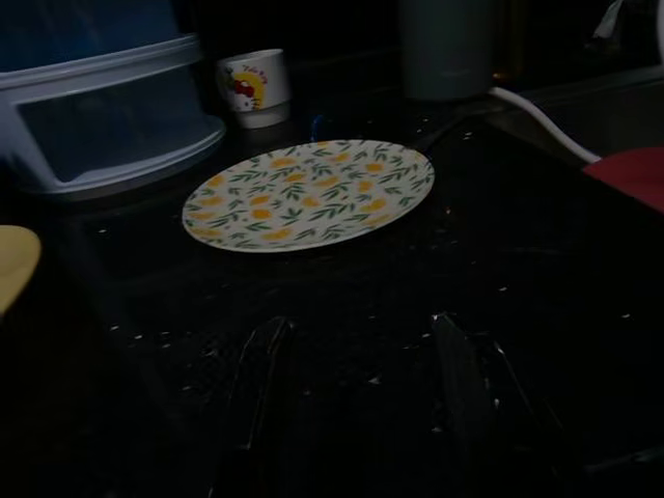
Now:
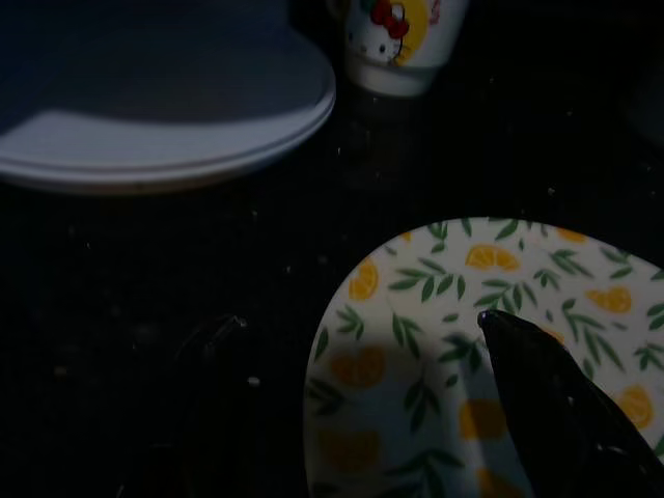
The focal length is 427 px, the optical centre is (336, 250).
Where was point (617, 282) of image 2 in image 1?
[343, 151]
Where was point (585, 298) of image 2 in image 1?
[326, 161]
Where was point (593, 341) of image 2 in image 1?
[320, 172]
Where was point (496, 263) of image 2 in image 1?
[285, 163]
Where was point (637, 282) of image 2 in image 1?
[353, 148]
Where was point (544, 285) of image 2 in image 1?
[306, 163]
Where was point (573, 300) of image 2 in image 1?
[319, 163]
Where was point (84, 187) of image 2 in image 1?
[106, 190]
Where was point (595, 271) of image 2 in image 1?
[333, 151]
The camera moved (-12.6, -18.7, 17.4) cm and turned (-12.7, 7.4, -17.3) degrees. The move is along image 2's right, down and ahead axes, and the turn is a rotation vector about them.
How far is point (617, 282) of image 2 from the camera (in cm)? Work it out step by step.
In image 1: (343, 151)
Lens distortion: small
With the camera's turn undone = (343, 151) rotated by (12.7, -7.4, 17.3) degrees = (333, 44)
Parallax in x = 333 - 617 = -284 px
Pixels from centre = 333 - 336 = -3 px
Depth = (focal length × move right - pixels from centre × move ahead) / parallax = (427 × (-12.6) - (-3) × 17.4) / (-284) = (-5380.2 - (-52.2)) / (-284) = -5328 / (-284) = 18.8 cm
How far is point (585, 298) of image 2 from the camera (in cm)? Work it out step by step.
In image 1: (326, 161)
Lens distortion: small
With the camera's turn undone = (326, 161) rotated by (12.7, -7.4, 17.3) degrees = (313, 48)
Parallax in x = 313 - 585 = -272 px
Pixels from centre = 313 - 336 = -23 px
Depth = (focal length × move right - pixels from centre × move ahead) / parallax = (427 × (-12.6) - (-23) × 17.4) / (-272) = (-5380.2 - (-400.2)) / (-272) = -4980 / (-272) = 18.3 cm
